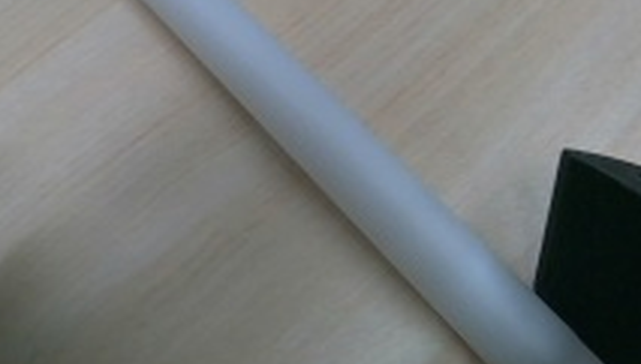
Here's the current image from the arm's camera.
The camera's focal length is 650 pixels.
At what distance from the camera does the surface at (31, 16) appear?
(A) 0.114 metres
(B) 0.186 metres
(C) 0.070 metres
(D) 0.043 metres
A

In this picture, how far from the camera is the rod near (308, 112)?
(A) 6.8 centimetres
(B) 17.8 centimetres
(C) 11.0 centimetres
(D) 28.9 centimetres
C

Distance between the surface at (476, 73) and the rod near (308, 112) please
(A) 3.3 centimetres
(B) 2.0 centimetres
A

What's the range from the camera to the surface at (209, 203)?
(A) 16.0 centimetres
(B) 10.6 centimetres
B

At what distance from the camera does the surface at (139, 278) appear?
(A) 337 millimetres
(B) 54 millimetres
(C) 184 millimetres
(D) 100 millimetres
D

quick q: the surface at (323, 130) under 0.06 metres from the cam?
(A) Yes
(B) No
B

